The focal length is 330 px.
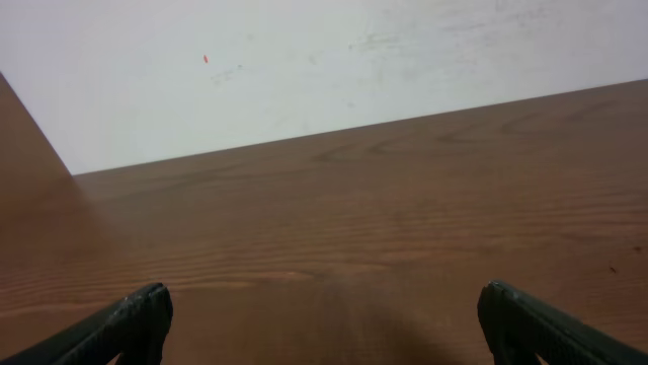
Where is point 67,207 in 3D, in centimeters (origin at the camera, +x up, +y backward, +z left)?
(-4.0, -54.2, 43.2)

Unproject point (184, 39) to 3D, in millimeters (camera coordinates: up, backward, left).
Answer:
(231, -524, 228)

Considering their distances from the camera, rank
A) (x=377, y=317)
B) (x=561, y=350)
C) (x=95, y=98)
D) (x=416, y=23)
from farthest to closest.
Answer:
(x=95, y=98) → (x=416, y=23) → (x=377, y=317) → (x=561, y=350)

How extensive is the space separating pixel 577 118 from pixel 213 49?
1.902 ft

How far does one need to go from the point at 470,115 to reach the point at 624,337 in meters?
0.413

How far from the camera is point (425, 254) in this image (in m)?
0.319

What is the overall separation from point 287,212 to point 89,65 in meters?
0.437

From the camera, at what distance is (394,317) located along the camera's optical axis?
0.268 meters

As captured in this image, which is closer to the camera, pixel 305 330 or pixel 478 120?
pixel 305 330

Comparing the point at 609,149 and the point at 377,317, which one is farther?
the point at 609,149

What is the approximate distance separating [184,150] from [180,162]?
2.6 cm

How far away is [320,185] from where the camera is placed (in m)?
0.462

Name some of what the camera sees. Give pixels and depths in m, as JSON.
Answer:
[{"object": "pale wall", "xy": [304, 61], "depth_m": 0.542}]

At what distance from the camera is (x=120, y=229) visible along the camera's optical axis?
45.4cm

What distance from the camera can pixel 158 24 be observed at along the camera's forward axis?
51.3 centimetres

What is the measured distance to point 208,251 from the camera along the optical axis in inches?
14.98

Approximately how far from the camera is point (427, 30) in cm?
51.8

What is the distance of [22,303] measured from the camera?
0.360 m
